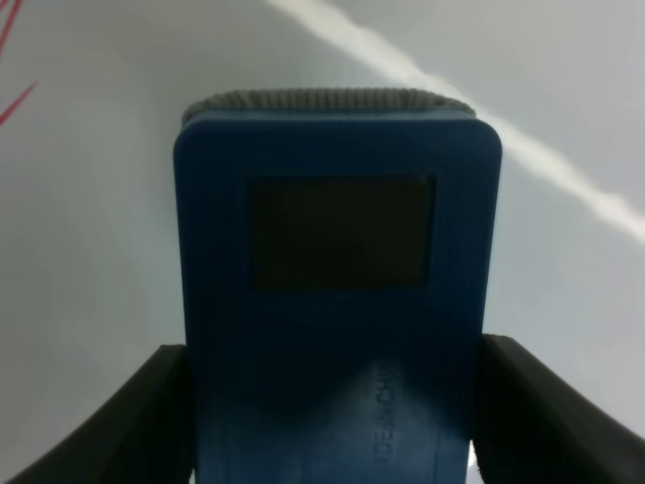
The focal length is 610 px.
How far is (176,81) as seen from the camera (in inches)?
8.32

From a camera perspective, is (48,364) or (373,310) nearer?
(373,310)

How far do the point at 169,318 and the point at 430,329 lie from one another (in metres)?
0.145

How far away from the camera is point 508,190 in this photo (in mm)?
222

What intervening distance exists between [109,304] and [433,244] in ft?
0.525

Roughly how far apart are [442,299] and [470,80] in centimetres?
13.4

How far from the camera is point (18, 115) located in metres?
0.212

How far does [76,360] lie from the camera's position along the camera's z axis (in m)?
0.229

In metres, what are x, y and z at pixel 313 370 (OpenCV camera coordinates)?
(-0.002, 0.022, 0.104)

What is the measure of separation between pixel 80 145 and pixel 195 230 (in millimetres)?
139

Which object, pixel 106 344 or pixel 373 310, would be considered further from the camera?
pixel 106 344

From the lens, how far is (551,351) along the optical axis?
23.4 centimetres

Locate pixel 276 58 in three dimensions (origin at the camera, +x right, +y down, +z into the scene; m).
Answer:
(-0.016, -0.063, 0.211)

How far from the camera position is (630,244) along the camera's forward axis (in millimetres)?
226

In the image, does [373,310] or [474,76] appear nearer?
[373,310]

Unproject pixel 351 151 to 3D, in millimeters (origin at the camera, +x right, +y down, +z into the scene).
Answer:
(4, -14, 94)

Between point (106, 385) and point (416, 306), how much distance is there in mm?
167

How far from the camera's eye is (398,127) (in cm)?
9.3

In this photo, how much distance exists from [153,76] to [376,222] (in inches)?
5.60

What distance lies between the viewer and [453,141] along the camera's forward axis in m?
0.094

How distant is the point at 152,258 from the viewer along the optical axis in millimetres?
222
